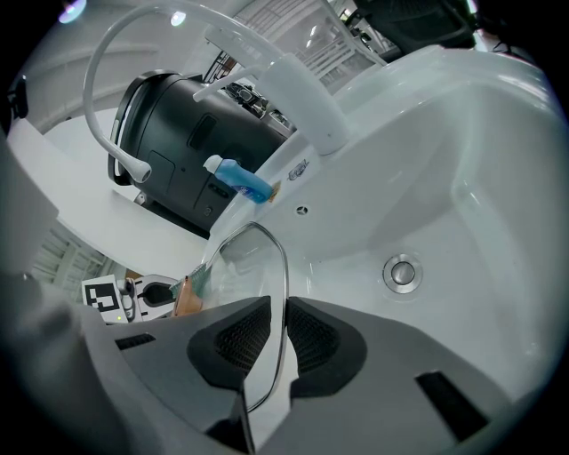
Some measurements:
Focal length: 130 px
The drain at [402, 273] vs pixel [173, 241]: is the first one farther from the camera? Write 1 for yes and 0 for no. 0
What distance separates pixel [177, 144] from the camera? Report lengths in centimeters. Somewhere near 34.7 cm.
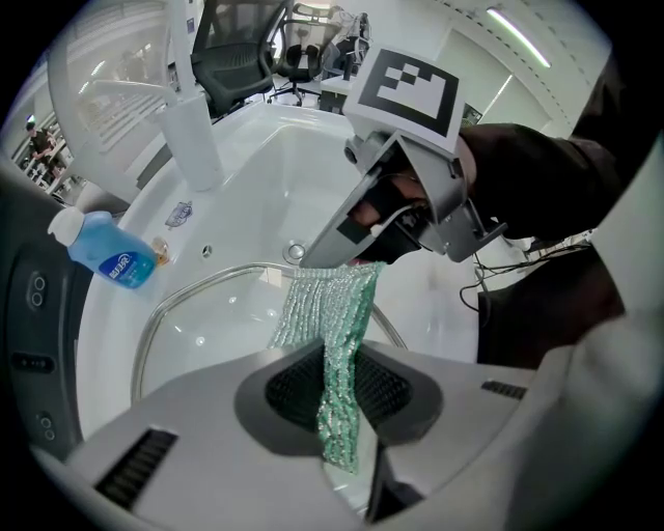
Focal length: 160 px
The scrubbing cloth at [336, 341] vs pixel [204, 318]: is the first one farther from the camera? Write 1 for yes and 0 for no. 0
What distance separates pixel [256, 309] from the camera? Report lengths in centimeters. Somewhere near 25.0 cm.
